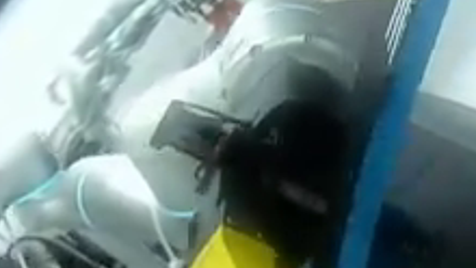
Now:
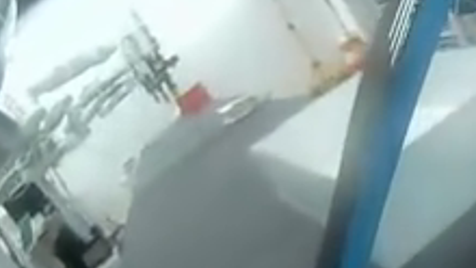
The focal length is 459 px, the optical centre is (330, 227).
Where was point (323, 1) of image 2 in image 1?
out of view
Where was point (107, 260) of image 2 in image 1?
hidden
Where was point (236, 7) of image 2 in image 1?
out of view
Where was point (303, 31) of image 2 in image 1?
out of view
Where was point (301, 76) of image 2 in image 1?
out of view
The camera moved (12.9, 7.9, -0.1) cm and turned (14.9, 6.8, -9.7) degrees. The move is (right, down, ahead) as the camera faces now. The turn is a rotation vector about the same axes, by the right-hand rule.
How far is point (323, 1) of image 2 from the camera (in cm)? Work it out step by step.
Same point in image 1: out of view, so can't triangulate
Depth ≈ 458.9 cm
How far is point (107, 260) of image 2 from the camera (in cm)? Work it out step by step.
Same point in image 1: hidden, so can't triangulate
Depth ≈ 312.4 cm
